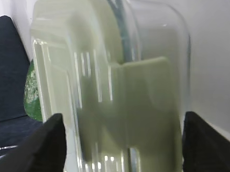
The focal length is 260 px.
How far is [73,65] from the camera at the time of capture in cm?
10.3

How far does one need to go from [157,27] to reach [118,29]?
0.042 meters

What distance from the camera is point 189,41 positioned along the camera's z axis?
12.7cm

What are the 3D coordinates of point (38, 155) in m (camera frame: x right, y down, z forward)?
(-0.025, 0.023, 0.087)

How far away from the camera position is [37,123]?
429 mm

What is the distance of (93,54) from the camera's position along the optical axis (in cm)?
9.4

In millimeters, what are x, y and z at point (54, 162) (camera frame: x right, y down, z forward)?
(-24, 30, 105)

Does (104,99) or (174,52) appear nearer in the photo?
(104,99)

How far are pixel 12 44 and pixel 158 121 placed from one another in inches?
16.36

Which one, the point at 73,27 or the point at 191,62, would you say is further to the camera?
the point at 191,62

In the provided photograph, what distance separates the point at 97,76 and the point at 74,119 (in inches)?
1.15

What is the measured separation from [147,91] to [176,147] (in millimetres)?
29

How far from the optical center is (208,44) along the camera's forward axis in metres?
0.118

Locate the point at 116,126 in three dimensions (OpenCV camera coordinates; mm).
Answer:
(0, 15, 95)

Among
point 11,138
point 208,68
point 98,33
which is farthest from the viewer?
point 11,138

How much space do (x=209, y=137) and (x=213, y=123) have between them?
0.123 feet

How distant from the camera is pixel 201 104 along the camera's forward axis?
0.130 metres

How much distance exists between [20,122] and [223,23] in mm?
365

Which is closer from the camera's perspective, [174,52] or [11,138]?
[174,52]

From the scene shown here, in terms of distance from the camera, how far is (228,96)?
115 mm

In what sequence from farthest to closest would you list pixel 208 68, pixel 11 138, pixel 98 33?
pixel 11 138, pixel 208 68, pixel 98 33

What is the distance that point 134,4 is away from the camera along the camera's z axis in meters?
0.152

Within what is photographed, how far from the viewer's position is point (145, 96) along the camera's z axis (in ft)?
0.309
